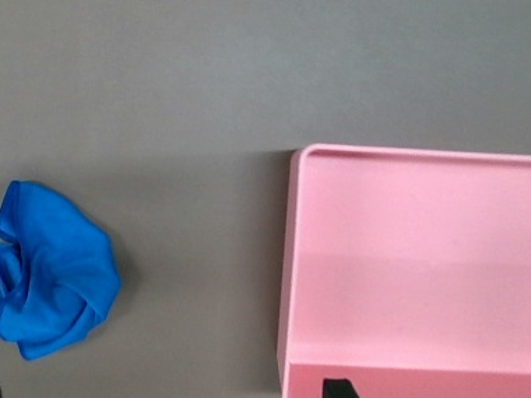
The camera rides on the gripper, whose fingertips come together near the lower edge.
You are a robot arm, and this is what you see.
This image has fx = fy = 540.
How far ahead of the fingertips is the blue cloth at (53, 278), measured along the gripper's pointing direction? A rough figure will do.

358 mm

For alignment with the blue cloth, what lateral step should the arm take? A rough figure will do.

left 127 mm

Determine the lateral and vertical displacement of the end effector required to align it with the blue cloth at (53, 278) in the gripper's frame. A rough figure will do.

left 127 mm / down 65 mm

